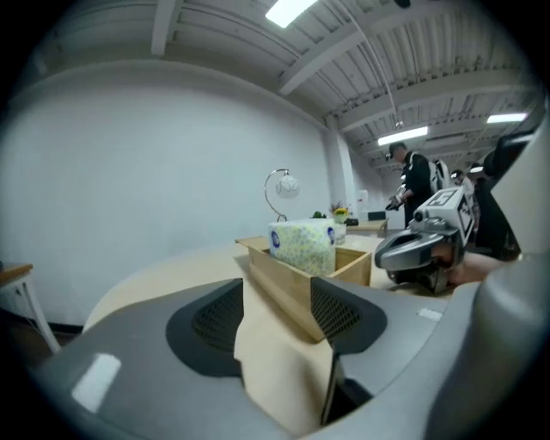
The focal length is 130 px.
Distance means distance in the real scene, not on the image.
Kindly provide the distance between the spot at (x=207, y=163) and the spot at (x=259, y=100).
119 cm.
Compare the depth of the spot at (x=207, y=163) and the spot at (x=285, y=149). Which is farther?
The spot at (x=285, y=149).
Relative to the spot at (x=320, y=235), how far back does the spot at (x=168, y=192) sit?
72 cm.
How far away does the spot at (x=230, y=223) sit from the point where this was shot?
122 cm.
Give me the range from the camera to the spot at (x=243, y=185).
131 cm.
